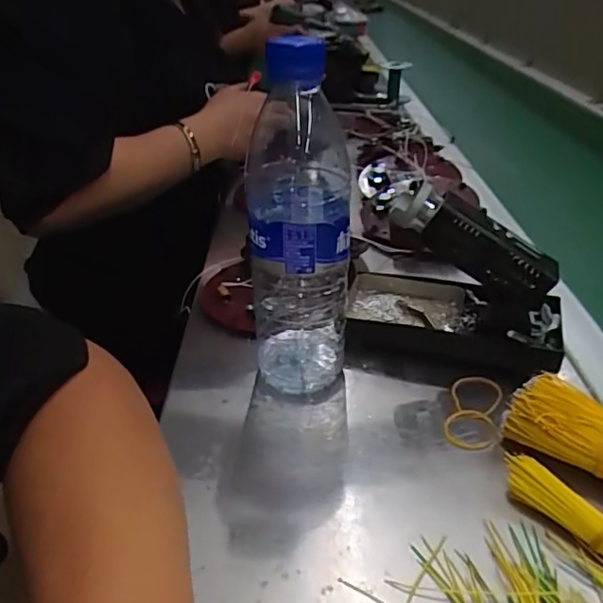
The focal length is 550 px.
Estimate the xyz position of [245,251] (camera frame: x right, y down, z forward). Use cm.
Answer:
(-5.7, -5.1, 56.5)

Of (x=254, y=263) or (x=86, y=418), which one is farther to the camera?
(x=254, y=263)

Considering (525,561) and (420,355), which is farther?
(420,355)

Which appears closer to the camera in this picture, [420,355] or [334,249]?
[334,249]

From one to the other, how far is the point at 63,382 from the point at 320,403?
174 millimetres

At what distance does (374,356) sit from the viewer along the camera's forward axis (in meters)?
0.43

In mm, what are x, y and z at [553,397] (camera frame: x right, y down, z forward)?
(149, 57, 326)

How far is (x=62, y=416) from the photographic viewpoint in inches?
11.21

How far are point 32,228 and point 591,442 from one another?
546 mm

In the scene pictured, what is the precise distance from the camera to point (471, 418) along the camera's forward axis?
36.8cm

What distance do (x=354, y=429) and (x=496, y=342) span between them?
0.12 metres

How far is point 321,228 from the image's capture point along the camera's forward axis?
328 millimetres

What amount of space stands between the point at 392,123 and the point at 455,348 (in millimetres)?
639

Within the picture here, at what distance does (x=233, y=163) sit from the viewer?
2.402ft

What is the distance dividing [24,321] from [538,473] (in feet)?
0.96

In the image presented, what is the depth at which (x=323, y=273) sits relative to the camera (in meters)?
0.34

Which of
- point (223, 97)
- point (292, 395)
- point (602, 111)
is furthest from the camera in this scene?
point (602, 111)

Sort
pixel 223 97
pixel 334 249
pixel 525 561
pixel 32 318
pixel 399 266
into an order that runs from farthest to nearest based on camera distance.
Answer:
1. pixel 223 97
2. pixel 399 266
3. pixel 334 249
4. pixel 32 318
5. pixel 525 561

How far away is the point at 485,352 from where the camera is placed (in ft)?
1.30

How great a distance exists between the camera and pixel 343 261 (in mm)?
342

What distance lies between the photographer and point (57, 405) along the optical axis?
0.944 feet

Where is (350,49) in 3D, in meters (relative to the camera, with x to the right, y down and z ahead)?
(0.106, -0.550, 1.209)

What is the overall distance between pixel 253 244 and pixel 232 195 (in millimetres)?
383
